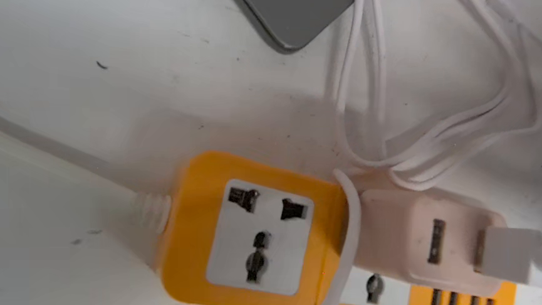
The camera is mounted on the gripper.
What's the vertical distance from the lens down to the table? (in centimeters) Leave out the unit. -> 17.5
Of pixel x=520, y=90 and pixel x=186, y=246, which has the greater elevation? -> pixel x=186, y=246
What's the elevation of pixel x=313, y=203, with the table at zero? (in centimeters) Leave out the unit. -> 3.0
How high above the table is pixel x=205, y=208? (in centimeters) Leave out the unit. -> 3.0
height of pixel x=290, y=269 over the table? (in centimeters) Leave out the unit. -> 3.0
